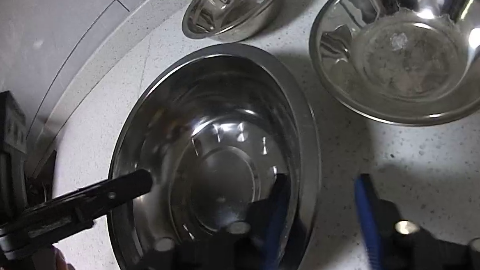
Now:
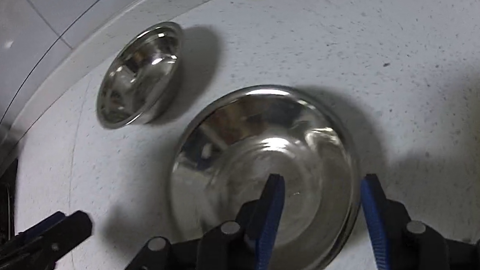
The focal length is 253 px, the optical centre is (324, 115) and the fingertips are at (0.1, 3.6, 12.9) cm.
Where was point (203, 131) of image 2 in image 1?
[344, 7]
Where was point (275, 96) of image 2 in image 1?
out of view
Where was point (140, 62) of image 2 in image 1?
out of view
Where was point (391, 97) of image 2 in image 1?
out of view
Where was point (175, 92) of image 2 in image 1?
[279, 8]
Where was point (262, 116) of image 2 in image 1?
out of view
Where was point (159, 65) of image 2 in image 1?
out of view
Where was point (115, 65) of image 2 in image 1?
out of view
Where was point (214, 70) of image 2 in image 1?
out of view
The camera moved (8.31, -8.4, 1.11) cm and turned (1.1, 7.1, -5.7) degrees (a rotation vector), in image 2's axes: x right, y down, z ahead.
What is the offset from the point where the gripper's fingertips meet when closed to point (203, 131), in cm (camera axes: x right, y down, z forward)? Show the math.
Same point in image 1: (344, 7)
Lens distortion: too large to triangulate
Depth ≈ 16.0 cm
Right of the camera ≈ -8.3 cm
Down from the camera ≈ 1.1 cm
From the fingertips = (right, down, depth) − fingertips = (-8.3, 1.1, 16.0) − (0.1, 3.6, 12.9) = (-8.4, -2.5, 3.1) cm
Would closing now pinch that exact spot? no
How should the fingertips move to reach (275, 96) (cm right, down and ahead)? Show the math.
Same point in image 1: out of view, so can't triangulate
Depth ≈ 15.7 cm
Right of the camera = (x − centre x) × depth ÷ focal length = (275 − 324) × 15.7 ÷ 253 = -3.0 cm
Down from the camera = (y − centre y) × depth ÷ focal length = (96 − 115) × 15.7 ÷ 253 = -1.2 cm
From the fingertips = (right, down, depth) − fingertips = (-3.0, -1.2, 15.7) − (0.1, 3.6, 12.9) = (-3.1, -4.8, 2.8) cm
Would closing now pinch that exact spot? no
